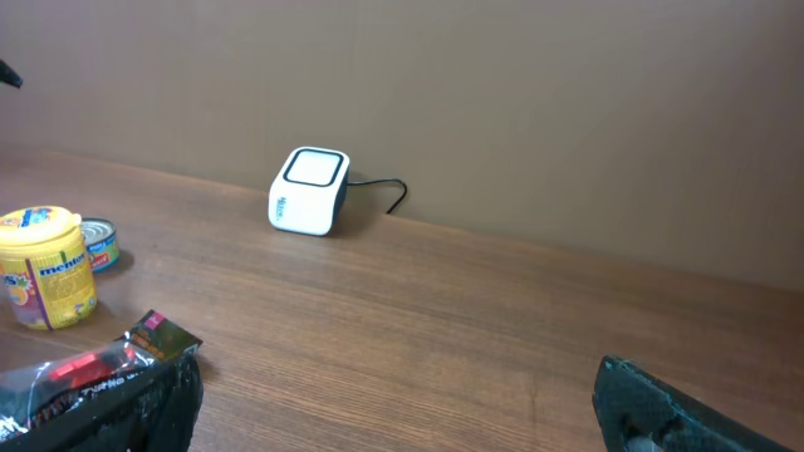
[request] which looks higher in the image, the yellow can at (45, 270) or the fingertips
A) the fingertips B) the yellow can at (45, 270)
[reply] B
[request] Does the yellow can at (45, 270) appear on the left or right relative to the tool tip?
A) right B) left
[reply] B
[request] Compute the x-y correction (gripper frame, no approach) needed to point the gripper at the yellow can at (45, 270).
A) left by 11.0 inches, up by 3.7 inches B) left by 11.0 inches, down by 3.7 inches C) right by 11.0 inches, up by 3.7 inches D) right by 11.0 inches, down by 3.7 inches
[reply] B
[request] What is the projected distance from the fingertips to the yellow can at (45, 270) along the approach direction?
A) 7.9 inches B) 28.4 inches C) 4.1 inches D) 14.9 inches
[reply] A
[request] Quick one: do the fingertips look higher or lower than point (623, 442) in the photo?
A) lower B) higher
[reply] B
